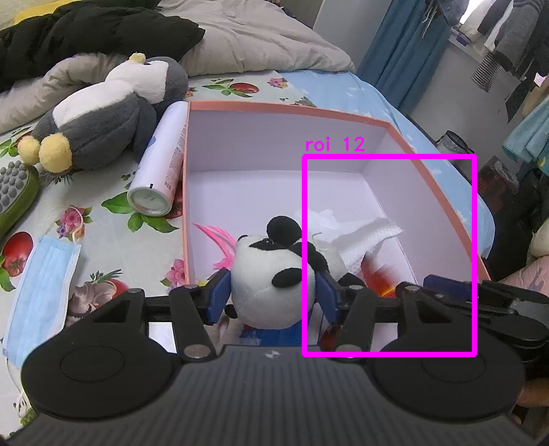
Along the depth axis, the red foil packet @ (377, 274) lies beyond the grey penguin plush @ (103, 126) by 72 mm.
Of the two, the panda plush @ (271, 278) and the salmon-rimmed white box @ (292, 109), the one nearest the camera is the panda plush.
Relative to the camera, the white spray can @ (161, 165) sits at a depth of 291 mm.
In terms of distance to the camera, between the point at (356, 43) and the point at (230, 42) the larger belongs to the point at (356, 43).
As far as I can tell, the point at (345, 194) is 406 mm from the camera.
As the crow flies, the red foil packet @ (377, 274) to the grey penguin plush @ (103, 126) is 408 mm.
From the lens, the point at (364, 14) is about 1503 mm away.
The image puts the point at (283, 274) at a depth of 128 mm.
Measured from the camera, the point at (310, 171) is 418 mm away.
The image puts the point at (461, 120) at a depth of 1601 mm.
